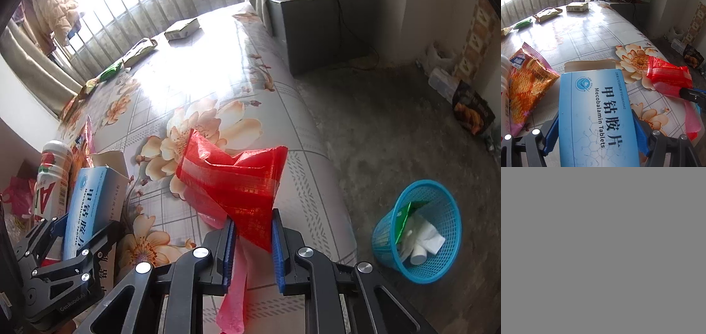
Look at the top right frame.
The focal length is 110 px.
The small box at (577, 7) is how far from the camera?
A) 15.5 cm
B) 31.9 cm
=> B)
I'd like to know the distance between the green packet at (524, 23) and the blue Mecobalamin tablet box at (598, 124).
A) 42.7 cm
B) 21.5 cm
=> A)
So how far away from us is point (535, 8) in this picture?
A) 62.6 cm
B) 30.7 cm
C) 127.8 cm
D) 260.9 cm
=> C)
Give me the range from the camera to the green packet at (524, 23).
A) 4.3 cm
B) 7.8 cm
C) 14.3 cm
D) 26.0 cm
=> D)
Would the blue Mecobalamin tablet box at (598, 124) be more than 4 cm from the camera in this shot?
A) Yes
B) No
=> A)
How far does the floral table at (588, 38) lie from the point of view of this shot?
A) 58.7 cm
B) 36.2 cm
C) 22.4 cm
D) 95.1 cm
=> C)
